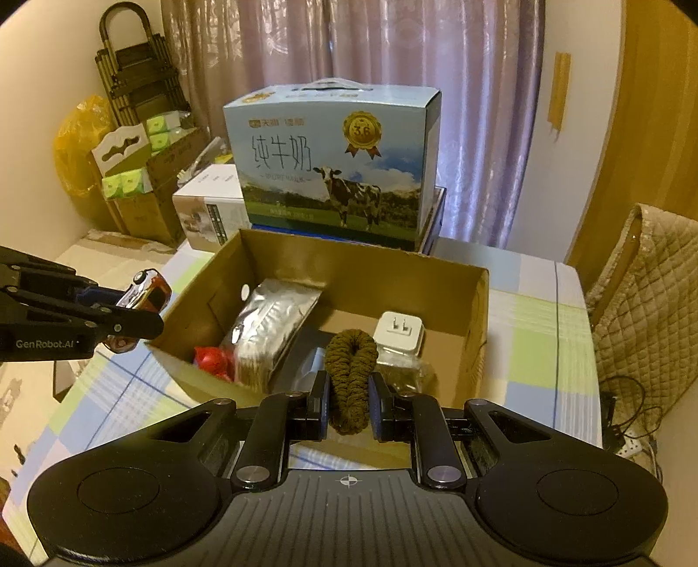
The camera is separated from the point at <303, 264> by forty-four centimetres.
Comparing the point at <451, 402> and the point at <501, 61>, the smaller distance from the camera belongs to the point at <451, 402>.
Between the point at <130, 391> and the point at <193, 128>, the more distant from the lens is the point at <193, 128>.
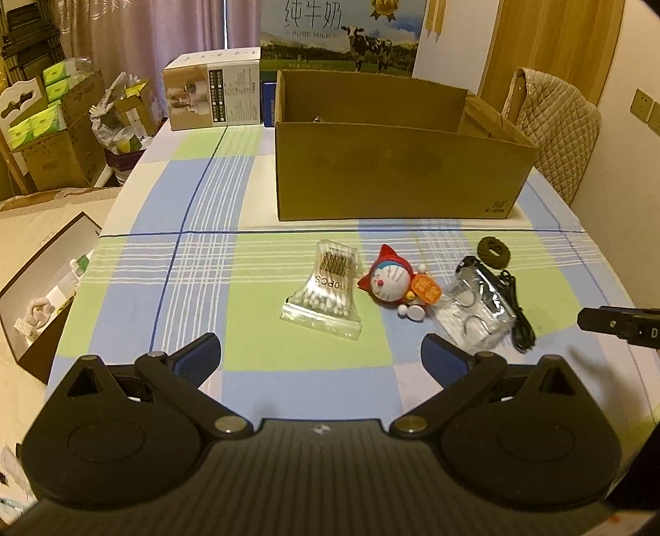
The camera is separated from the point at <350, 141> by twenty-nine centimetres.
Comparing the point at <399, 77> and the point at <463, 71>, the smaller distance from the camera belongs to the point at <399, 77>.
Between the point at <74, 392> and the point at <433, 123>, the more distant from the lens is the point at <433, 123>.
